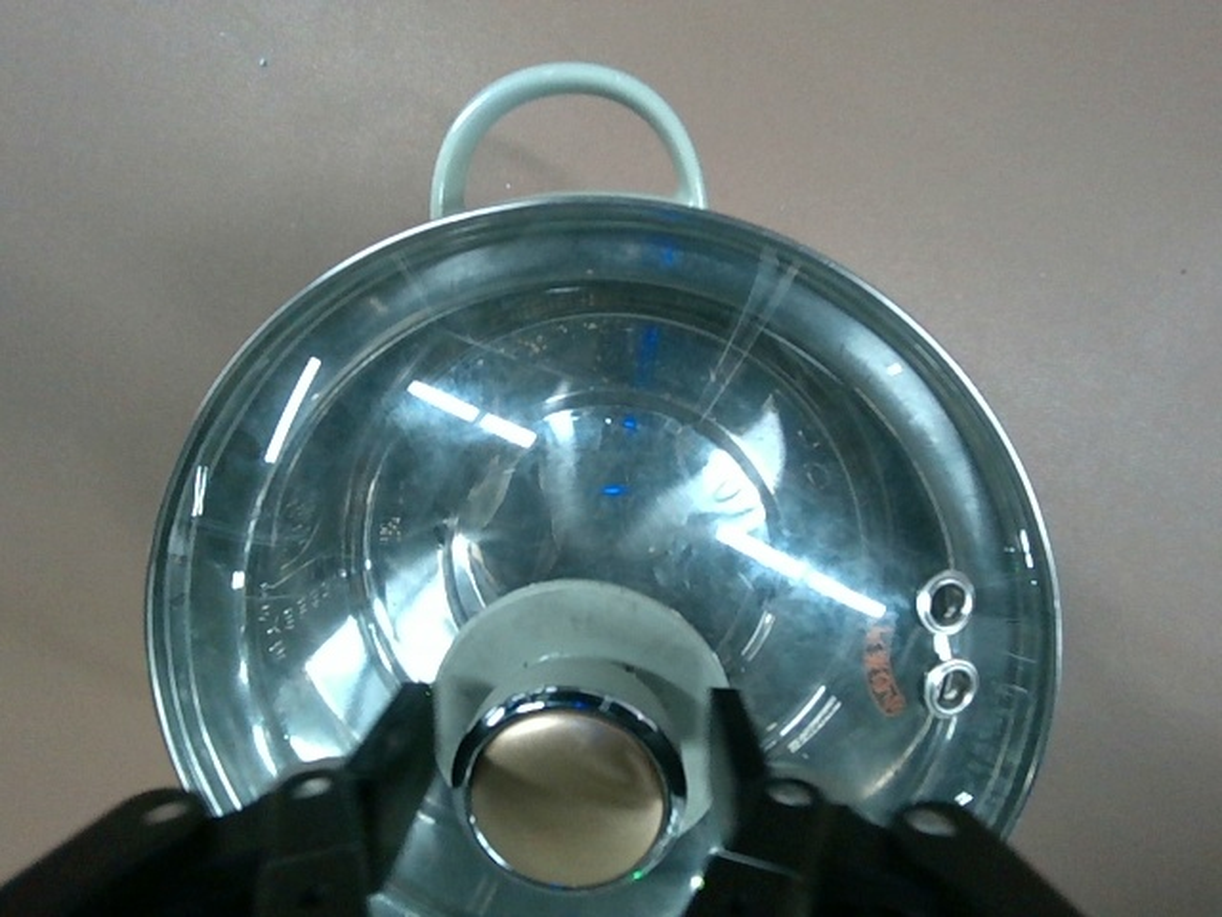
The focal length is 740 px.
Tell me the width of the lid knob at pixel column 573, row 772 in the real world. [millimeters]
Just about 39 millimeters.
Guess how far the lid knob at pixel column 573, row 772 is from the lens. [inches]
5.6 inches.
